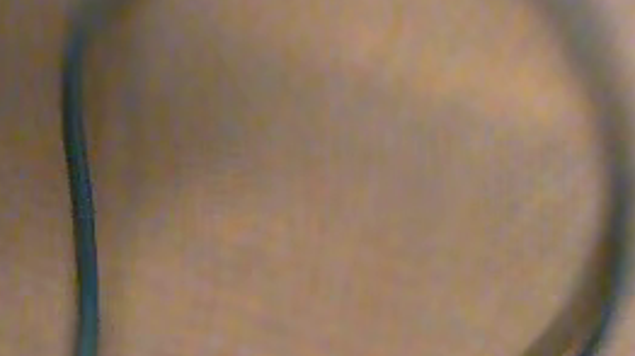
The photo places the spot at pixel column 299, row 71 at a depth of 10 inches.
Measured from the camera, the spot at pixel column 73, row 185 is 9 inches away.
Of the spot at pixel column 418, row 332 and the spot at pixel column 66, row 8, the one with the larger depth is the spot at pixel column 66, row 8.
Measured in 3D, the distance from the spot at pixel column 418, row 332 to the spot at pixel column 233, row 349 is 2 inches.
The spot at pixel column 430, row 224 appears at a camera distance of 9 inches.
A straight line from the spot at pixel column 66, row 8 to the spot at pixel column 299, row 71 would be 3 inches long.
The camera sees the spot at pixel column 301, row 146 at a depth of 9 inches.
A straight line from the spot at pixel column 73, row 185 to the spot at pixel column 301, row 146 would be 3 inches long.
